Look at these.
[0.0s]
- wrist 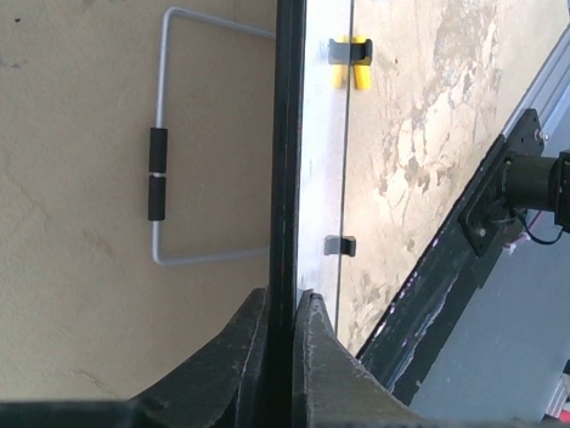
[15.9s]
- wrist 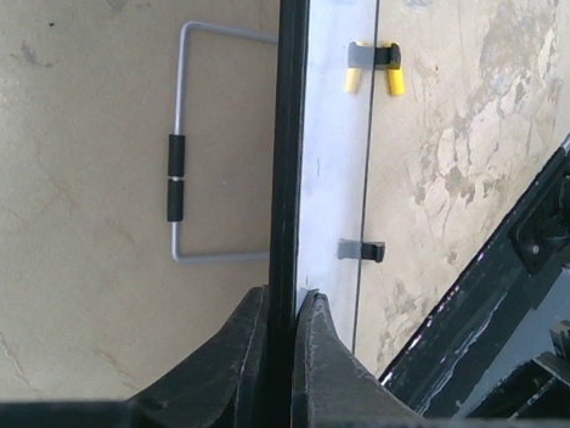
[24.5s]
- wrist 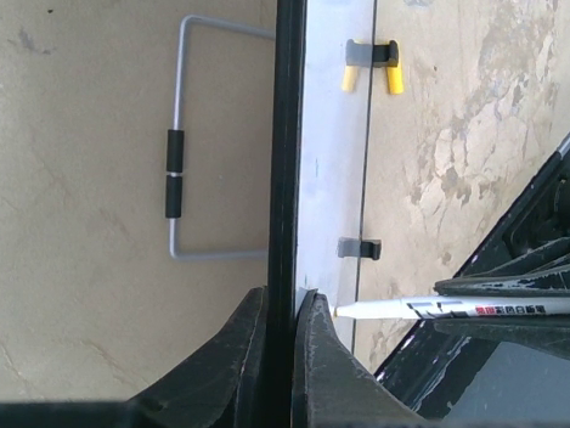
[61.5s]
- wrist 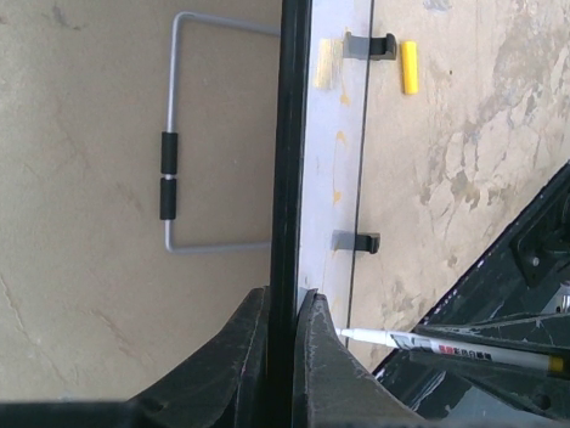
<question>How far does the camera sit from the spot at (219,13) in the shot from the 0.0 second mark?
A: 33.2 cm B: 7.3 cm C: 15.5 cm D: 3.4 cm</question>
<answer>A</answer>
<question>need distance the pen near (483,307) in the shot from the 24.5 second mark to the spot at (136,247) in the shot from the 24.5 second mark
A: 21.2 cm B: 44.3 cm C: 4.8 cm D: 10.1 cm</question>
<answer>A</answer>
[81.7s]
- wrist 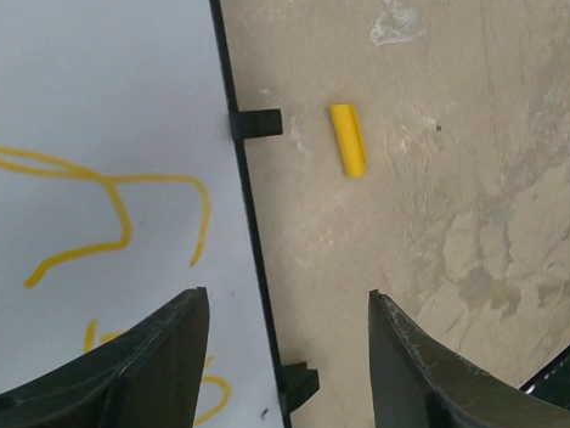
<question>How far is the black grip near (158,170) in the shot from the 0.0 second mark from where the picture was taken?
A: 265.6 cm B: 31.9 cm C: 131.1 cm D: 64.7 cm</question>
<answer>B</answer>
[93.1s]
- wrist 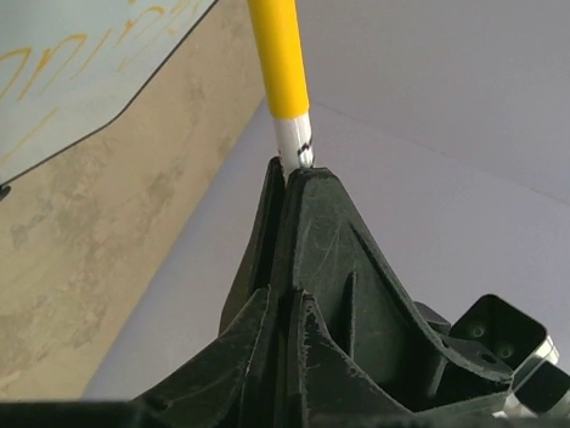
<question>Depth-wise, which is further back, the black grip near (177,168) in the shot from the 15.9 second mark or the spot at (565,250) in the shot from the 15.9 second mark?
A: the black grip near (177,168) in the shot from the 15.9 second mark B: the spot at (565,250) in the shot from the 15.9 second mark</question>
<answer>B</answer>
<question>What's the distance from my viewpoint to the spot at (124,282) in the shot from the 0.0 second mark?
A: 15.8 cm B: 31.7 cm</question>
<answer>B</answer>
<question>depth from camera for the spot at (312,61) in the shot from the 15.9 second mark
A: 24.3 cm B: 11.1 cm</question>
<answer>B</answer>
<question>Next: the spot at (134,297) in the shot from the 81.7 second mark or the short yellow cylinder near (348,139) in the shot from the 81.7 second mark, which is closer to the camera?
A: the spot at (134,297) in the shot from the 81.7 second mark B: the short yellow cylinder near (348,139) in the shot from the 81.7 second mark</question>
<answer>A</answer>
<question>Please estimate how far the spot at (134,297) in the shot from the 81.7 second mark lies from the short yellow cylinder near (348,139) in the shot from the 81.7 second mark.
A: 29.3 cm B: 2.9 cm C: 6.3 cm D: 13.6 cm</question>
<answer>D</answer>
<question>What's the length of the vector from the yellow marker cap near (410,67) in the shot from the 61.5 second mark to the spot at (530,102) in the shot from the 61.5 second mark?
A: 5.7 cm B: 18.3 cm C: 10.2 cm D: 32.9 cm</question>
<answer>B</answer>
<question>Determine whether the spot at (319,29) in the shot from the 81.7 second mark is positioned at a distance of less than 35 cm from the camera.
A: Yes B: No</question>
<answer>A</answer>
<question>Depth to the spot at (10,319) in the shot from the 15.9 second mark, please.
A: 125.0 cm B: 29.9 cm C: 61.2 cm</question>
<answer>B</answer>
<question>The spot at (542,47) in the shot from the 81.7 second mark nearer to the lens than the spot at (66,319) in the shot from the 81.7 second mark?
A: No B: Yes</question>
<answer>A</answer>
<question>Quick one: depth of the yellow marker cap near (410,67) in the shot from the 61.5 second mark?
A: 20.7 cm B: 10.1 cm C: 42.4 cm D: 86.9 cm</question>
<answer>C</answer>
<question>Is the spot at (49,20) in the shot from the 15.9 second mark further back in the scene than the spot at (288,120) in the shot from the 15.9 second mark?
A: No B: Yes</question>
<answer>B</answer>
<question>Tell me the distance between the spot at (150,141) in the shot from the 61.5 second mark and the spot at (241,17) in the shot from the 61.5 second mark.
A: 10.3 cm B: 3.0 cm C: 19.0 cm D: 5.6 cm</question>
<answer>A</answer>
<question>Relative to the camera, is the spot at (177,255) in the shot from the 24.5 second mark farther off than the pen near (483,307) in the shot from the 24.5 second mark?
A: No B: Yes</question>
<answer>B</answer>
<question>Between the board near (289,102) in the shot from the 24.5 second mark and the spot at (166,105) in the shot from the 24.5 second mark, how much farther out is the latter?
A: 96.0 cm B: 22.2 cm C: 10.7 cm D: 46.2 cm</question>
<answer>B</answer>
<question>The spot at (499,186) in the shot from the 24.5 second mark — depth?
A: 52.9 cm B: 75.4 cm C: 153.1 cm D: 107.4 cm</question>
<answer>A</answer>
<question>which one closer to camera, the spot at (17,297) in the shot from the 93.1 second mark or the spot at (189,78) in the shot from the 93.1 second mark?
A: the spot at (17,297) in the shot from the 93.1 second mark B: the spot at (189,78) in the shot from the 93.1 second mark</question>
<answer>A</answer>
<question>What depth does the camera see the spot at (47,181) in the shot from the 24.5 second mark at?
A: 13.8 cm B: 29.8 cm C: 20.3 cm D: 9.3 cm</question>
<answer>B</answer>
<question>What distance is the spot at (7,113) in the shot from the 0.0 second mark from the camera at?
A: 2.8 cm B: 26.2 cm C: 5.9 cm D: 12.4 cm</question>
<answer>B</answer>
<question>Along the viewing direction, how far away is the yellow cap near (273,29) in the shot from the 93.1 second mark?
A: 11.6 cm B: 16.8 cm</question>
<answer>A</answer>
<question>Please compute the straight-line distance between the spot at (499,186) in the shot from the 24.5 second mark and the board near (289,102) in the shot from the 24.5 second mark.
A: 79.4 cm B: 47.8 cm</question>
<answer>B</answer>
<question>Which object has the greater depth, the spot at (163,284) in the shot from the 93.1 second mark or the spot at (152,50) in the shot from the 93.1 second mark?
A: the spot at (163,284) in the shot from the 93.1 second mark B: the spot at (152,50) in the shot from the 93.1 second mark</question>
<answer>A</answer>
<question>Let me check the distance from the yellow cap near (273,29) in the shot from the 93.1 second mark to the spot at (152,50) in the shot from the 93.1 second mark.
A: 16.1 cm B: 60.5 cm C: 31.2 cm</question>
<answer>C</answer>
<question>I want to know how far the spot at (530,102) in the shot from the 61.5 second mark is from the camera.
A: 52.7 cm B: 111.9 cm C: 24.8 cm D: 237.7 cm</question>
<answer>A</answer>
